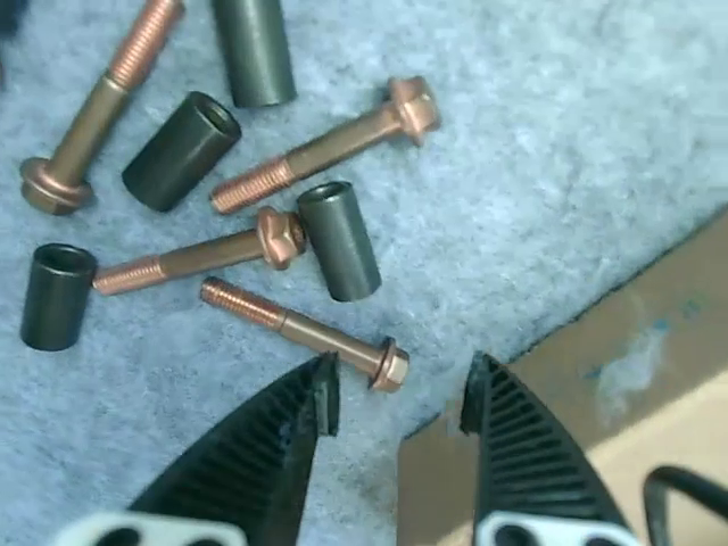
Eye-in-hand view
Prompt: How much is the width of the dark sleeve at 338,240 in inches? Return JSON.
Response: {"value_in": 0.7}

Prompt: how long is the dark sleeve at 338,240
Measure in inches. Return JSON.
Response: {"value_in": 1.5}

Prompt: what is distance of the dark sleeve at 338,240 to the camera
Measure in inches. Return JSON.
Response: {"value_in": 6.1}

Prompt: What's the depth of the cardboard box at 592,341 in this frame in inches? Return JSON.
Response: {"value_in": 6.4}

